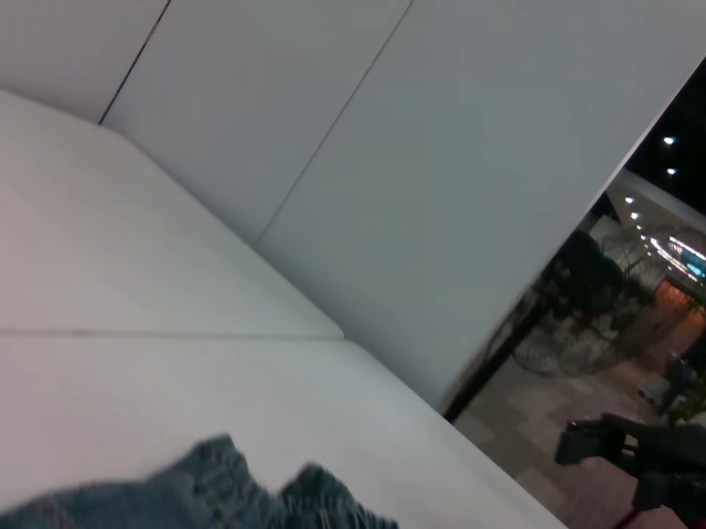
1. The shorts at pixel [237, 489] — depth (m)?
0.436 m
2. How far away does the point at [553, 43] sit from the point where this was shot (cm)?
90.7 cm
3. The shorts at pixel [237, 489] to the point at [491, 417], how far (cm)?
280.7 cm
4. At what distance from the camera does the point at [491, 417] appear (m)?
3.090 m
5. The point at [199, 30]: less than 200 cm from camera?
yes
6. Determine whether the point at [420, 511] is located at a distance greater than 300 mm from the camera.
yes
